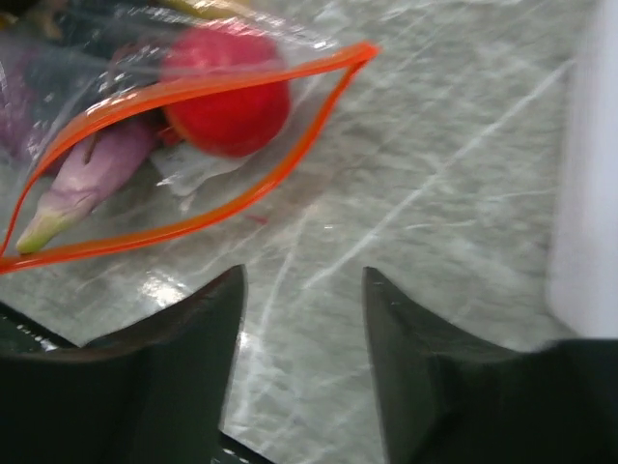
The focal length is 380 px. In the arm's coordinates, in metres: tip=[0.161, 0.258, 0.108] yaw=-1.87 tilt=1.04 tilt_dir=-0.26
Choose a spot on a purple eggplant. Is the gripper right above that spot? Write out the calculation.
Purple eggplant: pixel (89, 178)
Spot straight below the gripper: (322, 283)
Offset right in the picture ≈ -0.128 m
Offset up in the picture ≈ 0.058 m
Picture right, in the arm's axes = (cos(yaw), sin(yaw)) = (cos(-1.87), sin(-1.87)) = (-0.295, -0.956)
Picture up, in the arm's axes = (-sin(yaw), cos(yaw)) = (0.956, -0.295)
Move = offset right · picture right + offset up · picture up = -0.128 · (-0.295, -0.956) + 0.058 · (0.956, -0.295) = (0.093, 0.105) m
Target = tip + move = (0.161, 0.258) + (0.093, 0.105) = (0.254, 0.363) m
Distance to move = √(0.093² + 0.105²) = 0.140 m
Lined up (within 0.02 m)? 0.140 ≥ 0.02, so no
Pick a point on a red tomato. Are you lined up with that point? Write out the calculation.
Red tomato: pixel (233, 123)
Spot straight below the gripper: (322, 283)
Offset right in the picture ≈ -0.044 m
Offset up in the picture ≈ 0.086 m
Picture right, in the arm's axes = (cos(yaw), sin(yaw)) = (cos(-1.87), sin(-1.87)) = (-0.295, -0.956)
Picture up, in the arm's axes = (-sin(yaw), cos(yaw)) = (0.956, -0.295)
Move = offset right · picture right + offset up · picture up = -0.044 · (-0.295, -0.956) + 0.086 · (0.956, -0.295) = (0.095, 0.017) m
Target = tip + move = (0.161, 0.258) + (0.095, 0.017) = (0.256, 0.275) m
Distance to move = √(0.095² + 0.017²) = 0.097 m
Lined up (within 0.02 m)? 0.097 ≥ 0.02, so no
